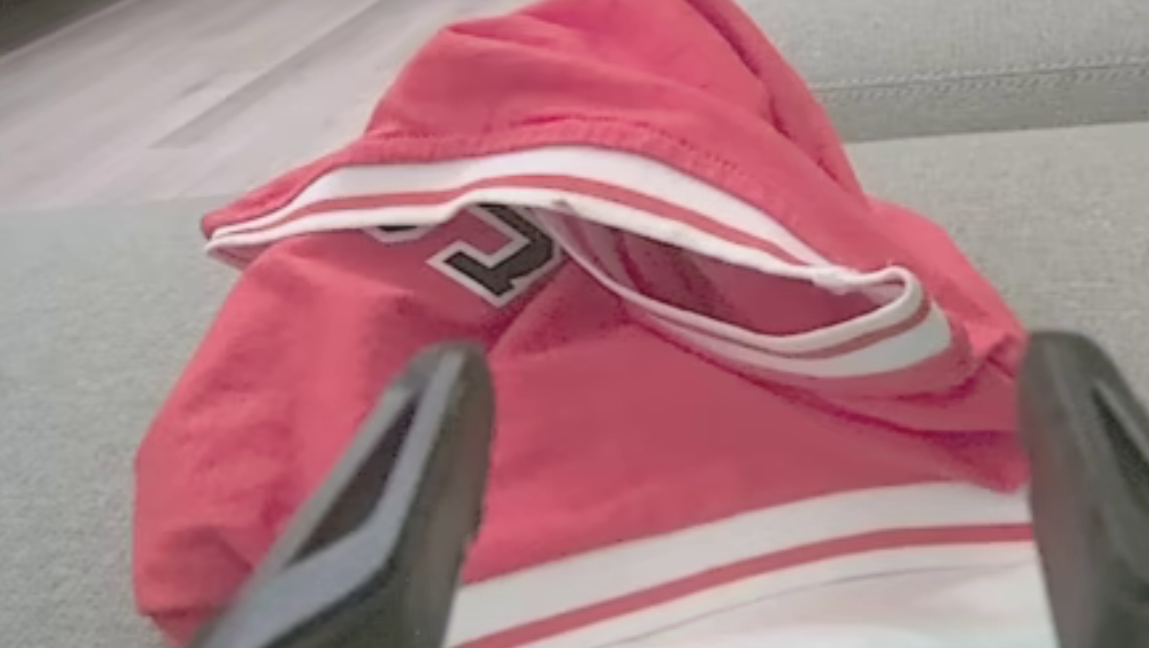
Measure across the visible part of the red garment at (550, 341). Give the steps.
True size ~ 12.6 cm
Opposite edges: (475, 21), (619, 636)
Size in the image = sqrt((619 - 475)**2 + (636 - 21)**2) = 632 px
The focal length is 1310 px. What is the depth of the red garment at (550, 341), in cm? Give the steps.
Depth = focal length * true size / size in the image = 1310 * 12.6 / 632 = 26.1 cm
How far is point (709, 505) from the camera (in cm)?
25.4
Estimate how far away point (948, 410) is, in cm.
24.1
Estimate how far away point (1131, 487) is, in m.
0.091
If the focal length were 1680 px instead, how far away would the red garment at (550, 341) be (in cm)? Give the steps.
Depth = focal length * true size / size in the image = 1680 * 12.6 / 632 = 33.5 cm
